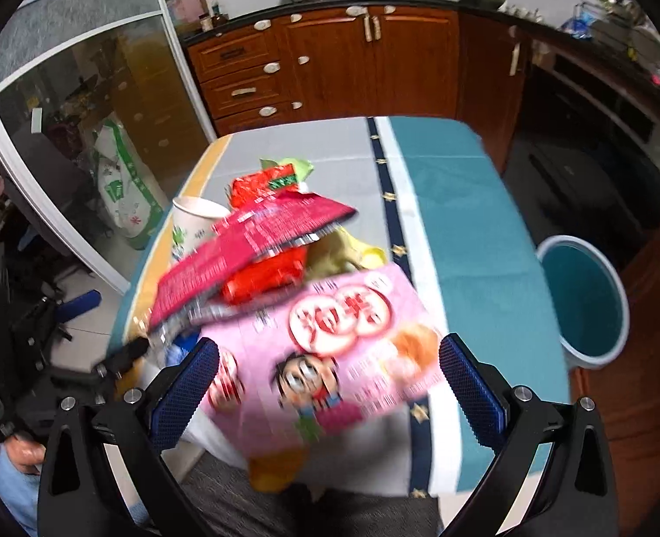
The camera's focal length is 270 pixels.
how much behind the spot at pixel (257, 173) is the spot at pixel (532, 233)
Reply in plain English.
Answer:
The spot at pixel (532, 233) sits 39.6 centimetres further back.
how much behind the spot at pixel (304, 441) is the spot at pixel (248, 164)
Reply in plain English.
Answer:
The spot at pixel (248, 164) sits 31.9 centimetres further back.
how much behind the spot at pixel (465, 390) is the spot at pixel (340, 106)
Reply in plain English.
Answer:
The spot at pixel (340, 106) sits 103.3 centimetres further back.
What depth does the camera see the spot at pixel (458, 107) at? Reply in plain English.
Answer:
Its depth is about 103.8 centimetres.
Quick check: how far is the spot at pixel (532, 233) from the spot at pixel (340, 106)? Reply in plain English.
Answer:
Straight line: 99.8 centimetres.
